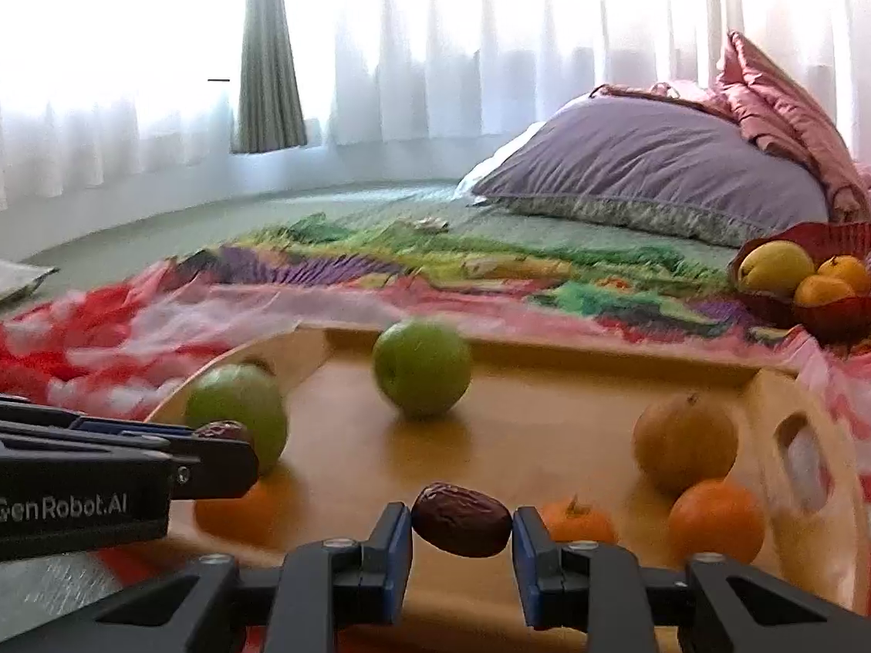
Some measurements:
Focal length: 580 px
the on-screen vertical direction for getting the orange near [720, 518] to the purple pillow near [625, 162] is up
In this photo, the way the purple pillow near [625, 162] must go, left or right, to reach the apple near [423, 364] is left.
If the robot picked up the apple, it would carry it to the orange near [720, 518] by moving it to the right in the frame.
